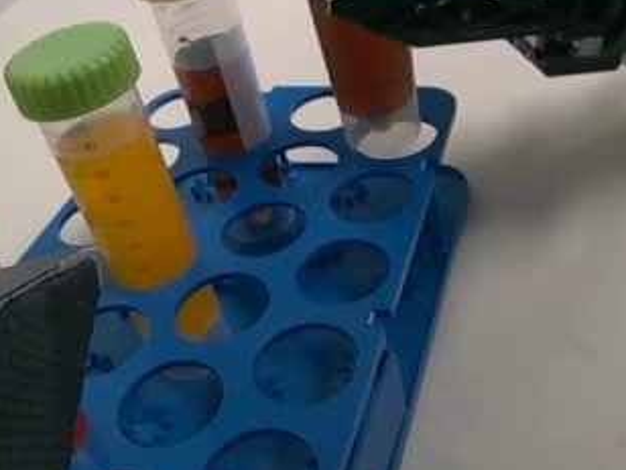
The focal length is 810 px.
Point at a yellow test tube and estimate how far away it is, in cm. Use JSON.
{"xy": [72, 80], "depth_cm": 19.4}
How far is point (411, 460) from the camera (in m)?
0.222
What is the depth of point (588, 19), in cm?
24.5
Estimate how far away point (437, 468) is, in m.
0.218
